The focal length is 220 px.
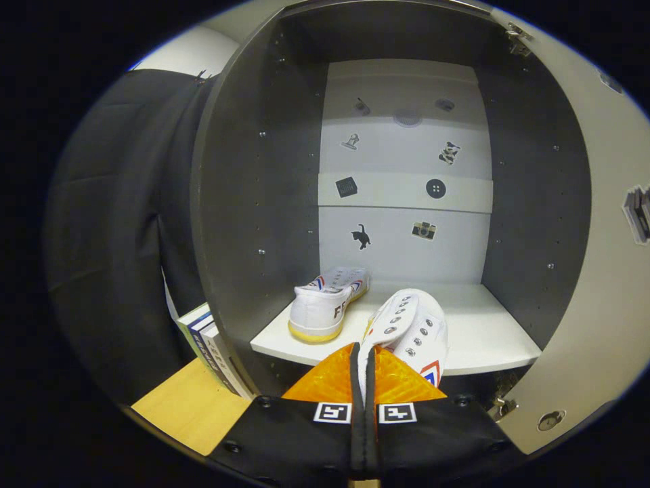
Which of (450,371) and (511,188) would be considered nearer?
(450,371)

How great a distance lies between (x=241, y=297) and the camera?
0.747 ft

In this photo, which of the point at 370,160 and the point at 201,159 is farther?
the point at 370,160

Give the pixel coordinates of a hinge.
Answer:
(502, 405)

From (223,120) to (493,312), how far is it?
433 mm

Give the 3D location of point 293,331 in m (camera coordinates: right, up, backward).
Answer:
(-0.039, -0.110, -0.229)

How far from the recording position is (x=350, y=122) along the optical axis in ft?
1.261

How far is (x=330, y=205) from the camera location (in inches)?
16.73

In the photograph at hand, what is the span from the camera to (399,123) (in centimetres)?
35.6

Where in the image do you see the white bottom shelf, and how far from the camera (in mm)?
(491, 331), 195 mm

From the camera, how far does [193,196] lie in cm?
16.9

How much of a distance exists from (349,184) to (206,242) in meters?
0.298

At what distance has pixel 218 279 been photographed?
19.7cm

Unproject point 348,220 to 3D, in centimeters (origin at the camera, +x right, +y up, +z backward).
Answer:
(4.4, 5.1, -42.0)

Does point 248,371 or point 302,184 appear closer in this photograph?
point 248,371

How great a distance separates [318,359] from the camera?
0.197 meters

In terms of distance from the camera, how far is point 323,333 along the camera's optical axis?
0.218m

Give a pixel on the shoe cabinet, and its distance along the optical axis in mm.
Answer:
(253, 204), 247 mm

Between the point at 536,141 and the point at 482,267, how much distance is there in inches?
11.77

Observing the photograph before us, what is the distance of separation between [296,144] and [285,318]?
0.298m
